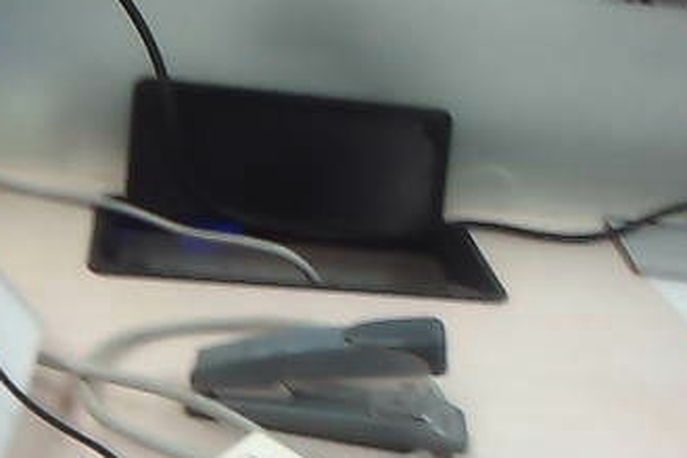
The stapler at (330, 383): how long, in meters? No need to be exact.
0.12 meters
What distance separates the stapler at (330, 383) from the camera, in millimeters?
441 millimeters
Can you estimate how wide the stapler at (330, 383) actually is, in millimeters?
52 millimeters
